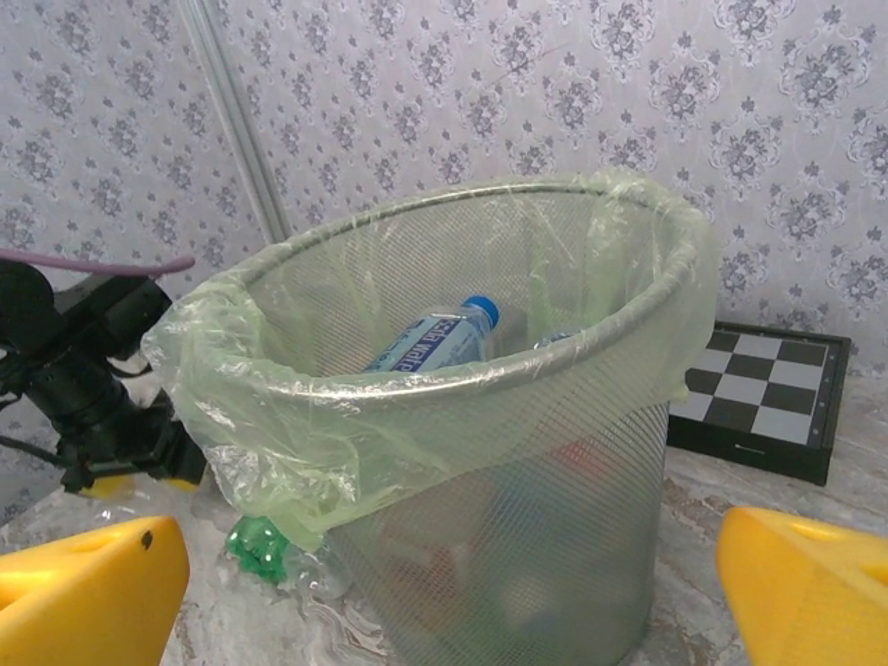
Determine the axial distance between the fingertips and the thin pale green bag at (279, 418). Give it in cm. 11.2 cm.
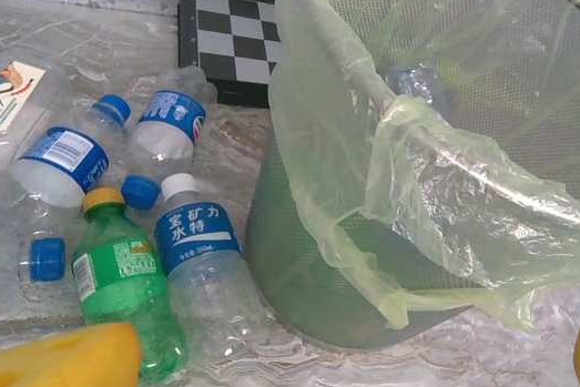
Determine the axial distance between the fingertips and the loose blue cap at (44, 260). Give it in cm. 18.8 cm.
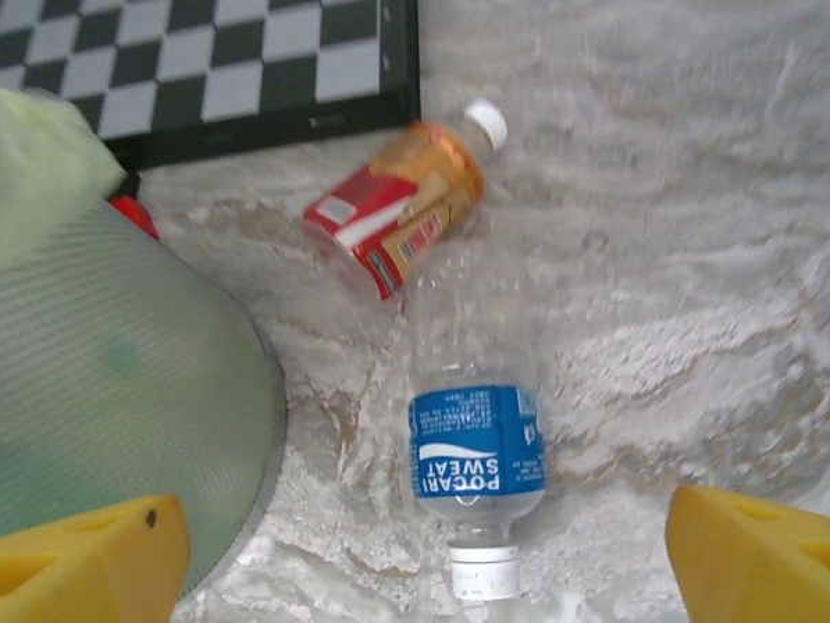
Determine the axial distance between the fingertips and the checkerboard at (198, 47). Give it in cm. 34.8 cm.
